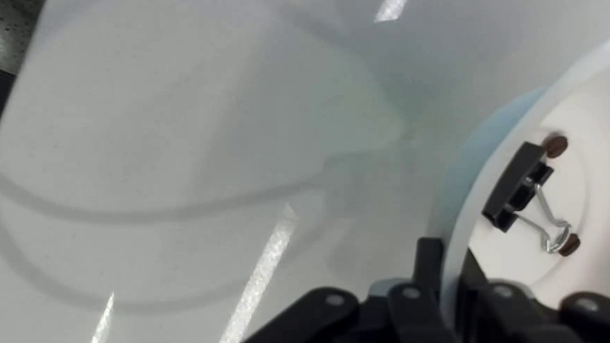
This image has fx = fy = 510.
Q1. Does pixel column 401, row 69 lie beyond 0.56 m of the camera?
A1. No

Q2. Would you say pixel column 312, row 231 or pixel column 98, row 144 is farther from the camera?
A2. pixel column 312, row 231

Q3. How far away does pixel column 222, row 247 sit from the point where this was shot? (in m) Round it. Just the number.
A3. 0.23

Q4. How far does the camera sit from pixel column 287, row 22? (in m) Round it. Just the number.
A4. 0.21

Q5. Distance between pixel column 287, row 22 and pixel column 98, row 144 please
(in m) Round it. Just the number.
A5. 0.09

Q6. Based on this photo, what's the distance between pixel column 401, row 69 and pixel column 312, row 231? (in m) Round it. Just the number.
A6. 0.08

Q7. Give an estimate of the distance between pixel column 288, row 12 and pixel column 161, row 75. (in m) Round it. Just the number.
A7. 0.05

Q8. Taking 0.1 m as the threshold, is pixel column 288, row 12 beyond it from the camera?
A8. Yes

